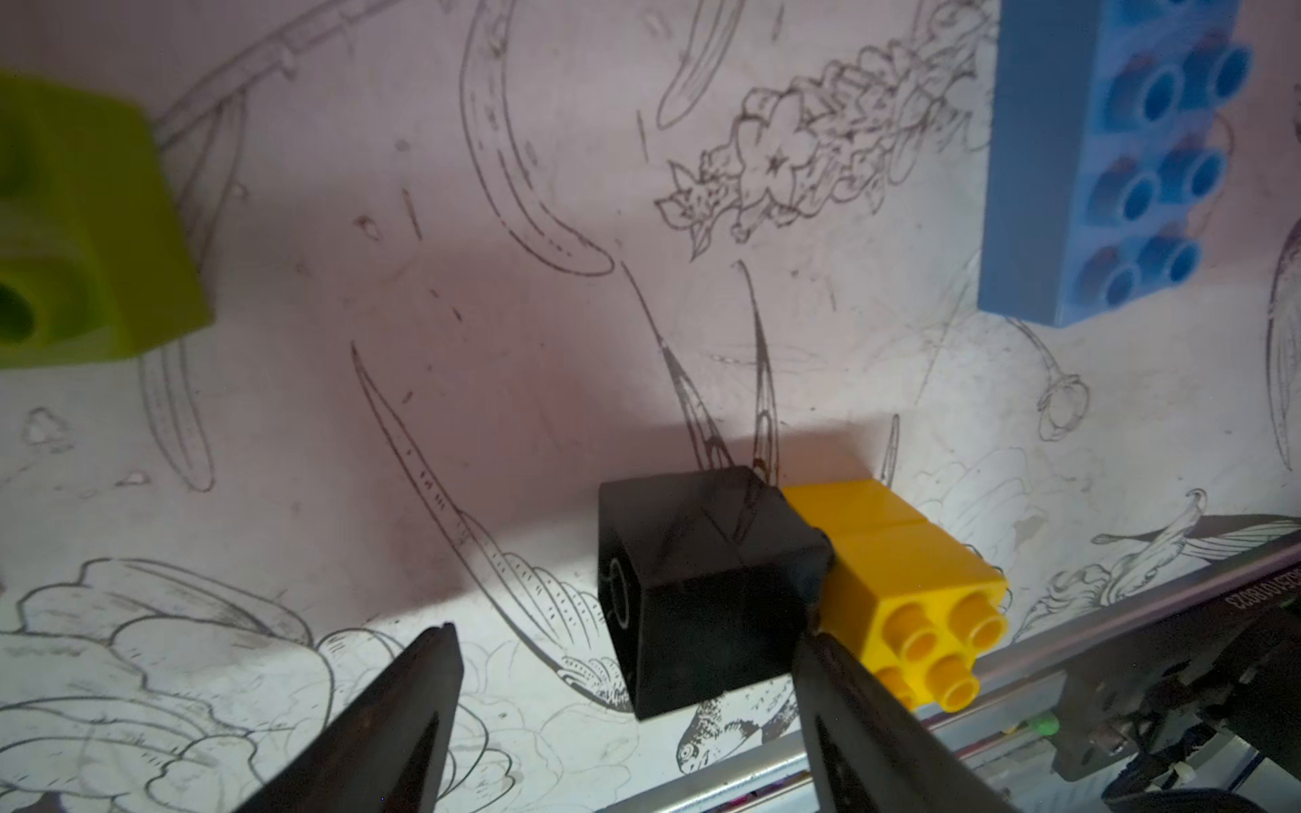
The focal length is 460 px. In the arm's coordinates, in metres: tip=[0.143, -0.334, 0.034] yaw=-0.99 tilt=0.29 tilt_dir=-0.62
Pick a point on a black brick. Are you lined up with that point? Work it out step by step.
Black brick: at (696, 591)
Going straight down, the gripper lands at: (631, 657)
Offset right in the picture: about 0.011 m
Offset up in the picture: about 0.022 m
Picture right, in the arm's axes = (cos(yaw), sin(yaw)) = (cos(-0.99), sin(-0.99)) = (0.549, -0.836)
Picture up, in the arm's axes = (-sin(yaw), cos(yaw)) = (0.836, 0.549)
Move = offset right * picture right + offset up * picture up = 0.011 * (0.549, -0.836) + 0.022 * (0.836, 0.549) = (0.024, 0.003) m
New position = tip + move = (0.143, -0.334) + (0.024, 0.003) = (0.167, -0.331) m
Length of the move = sqrt(0.024^2 + 0.003^2) = 0.024 m
Lined up (within 0.02 m)? 0.024 >= 0.02, so no
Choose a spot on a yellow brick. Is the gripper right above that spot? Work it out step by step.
Yellow brick: at (909, 585)
Going straight down, the gripper lands at: (631, 657)
Offset right in the picture: about 0.054 m
Offset up in the picture: about 0.016 m
Picture right, in the arm's axes = (cos(yaw), sin(yaw)) = (cos(-0.99), sin(-0.99)) = (0.549, -0.836)
Picture up, in the arm's axes = (-sin(yaw), cos(yaw)) = (0.836, 0.549)
Move = offset right * picture right + offset up * picture up = 0.054 * (0.549, -0.836) + 0.016 * (0.836, 0.549) = (0.043, -0.036) m
New position = tip + move = (0.143, -0.334) + (0.043, -0.036) = (0.186, -0.370) m
Length of the move = sqrt(0.043^2 + (-0.036)^2) = 0.056 m
Lined up (within 0.02 m)? 0.056 >= 0.02, so no
